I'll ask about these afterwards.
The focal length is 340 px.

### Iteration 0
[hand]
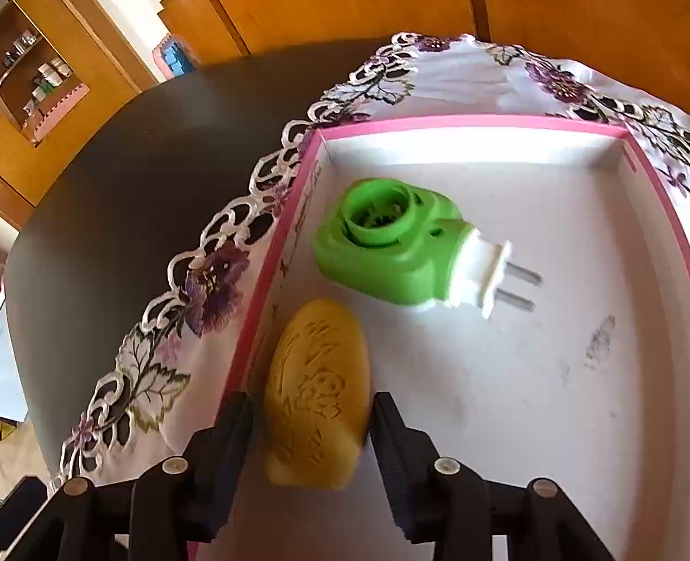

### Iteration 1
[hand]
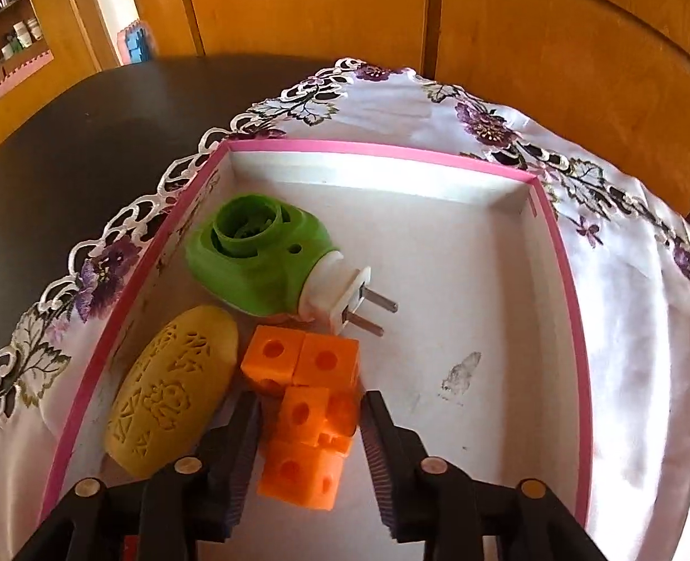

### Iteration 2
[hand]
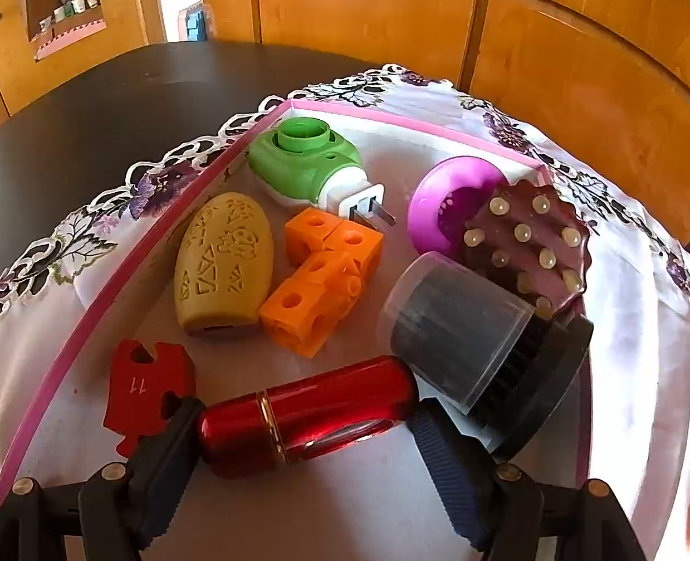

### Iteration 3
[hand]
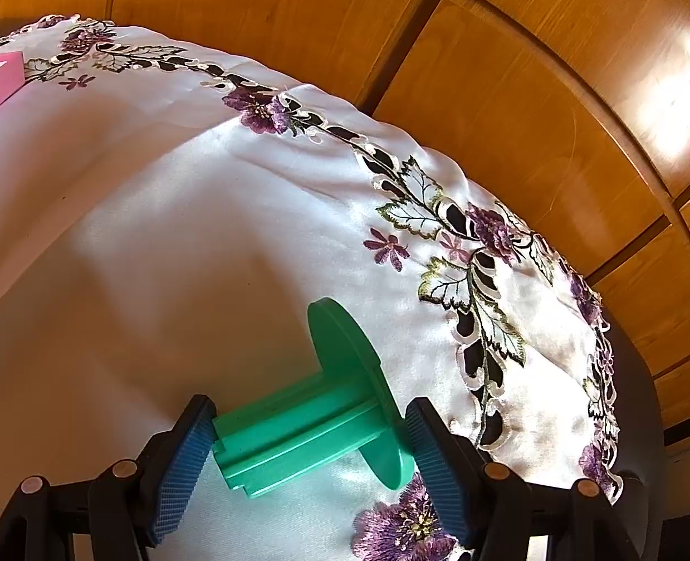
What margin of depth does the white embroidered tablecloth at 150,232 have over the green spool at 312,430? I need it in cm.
3.8
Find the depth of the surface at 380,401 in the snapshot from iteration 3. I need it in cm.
10.3
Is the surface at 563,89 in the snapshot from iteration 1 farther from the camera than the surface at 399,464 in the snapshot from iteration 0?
yes
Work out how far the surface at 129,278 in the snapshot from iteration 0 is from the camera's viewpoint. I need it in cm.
22.3
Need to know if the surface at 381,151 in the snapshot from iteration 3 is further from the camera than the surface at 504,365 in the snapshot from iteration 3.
yes
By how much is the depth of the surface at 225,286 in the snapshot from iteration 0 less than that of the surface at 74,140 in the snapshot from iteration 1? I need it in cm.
11.4
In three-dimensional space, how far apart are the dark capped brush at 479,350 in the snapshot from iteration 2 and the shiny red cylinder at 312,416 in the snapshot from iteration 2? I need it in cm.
5.2
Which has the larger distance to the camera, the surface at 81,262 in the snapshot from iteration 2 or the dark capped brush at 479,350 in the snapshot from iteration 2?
surface at 81,262 in the snapshot from iteration 2
